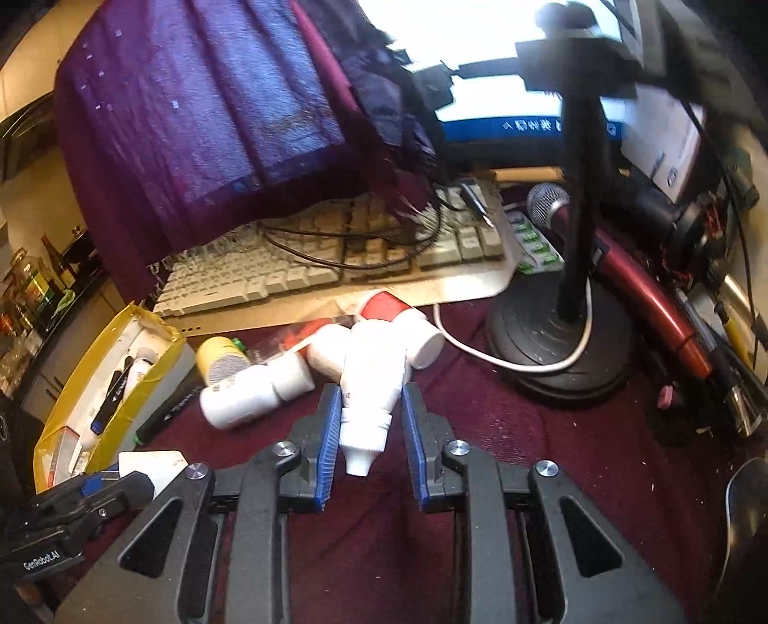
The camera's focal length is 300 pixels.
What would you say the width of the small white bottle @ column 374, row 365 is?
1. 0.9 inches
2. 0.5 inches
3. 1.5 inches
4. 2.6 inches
1.
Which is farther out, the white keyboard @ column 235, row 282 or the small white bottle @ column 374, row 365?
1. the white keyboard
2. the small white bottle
1.
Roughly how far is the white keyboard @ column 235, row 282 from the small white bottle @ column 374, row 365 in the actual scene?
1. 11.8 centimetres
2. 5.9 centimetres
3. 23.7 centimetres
3.
